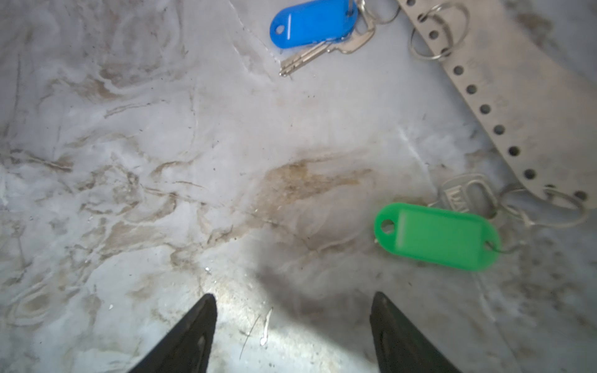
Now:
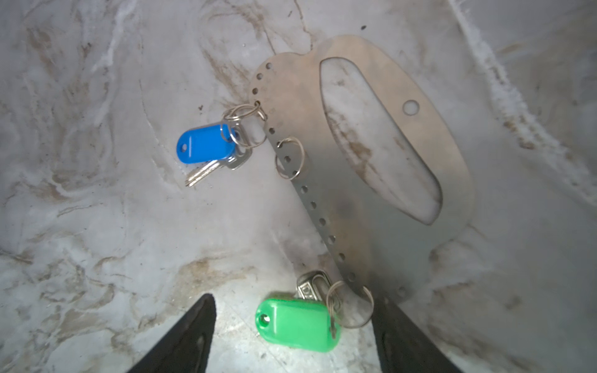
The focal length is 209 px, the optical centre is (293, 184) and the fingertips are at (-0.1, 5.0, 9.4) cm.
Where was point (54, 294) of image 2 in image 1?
[98, 205]
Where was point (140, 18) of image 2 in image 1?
out of view
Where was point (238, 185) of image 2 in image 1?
[352, 72]
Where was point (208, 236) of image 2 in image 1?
[308, 135]
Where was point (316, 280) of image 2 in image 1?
[470, 184]
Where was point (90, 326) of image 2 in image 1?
[143, 241]
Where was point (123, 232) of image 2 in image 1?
[192, 133]
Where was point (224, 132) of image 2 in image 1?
[342, 4]
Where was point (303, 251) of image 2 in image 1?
[444, 150]
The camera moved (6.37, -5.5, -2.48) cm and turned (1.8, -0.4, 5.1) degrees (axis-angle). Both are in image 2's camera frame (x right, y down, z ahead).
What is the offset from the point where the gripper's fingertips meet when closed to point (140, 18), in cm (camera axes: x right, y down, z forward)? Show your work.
Match in image 1: out of view, so can't triangulate
Depth by eye: about 17.2 cm
Right of the camera: about -12.6 cm
Down from the camera: about -12.8 cm
From the fingertips = (right, down, depth) - fingertips = (-12.6, -12.8, 17.2) - (-0.1, 5.0, 9.4) = (-12.5, -17.8, 7.8) cm
Between the fingers? no
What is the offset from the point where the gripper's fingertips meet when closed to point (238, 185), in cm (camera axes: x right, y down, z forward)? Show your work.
Match in image 1: (352, 72)
Lens distortion: small
Without the rotation = (352, 72) rotated by (-1.8, 0.4, -5.1) degrees = (343, 75)
Disparity in y = 75 - 185 = -110 px
Pixels from centre = 75 - 184 = -109 px
Depth = (focal length * move down - pixels from centre * move ahead) / disparity = (209 * (-5.5) - (-109) * (-2.48)) / (-110) = (-1149.5 - 270.32) / (-110) = -1419.82 / (-110) = 12.9 cm
Right of the camera = (x - centre x) * depth / focal length = (238 - 293) * 12.9 / 209 = -3.4 cm
Down from the camera = (y - centre y) * depth / focal length = (185 - 184) * 12.9 / 209 = 0.1 cm
From the fingertips = (right, down, depth) - fingertips = (-3.4, 0.1, 12.9) - (-0.1, 5.0, 9.4) = (-3.3, -4.9, 3.5) cm
Between the fingers? no
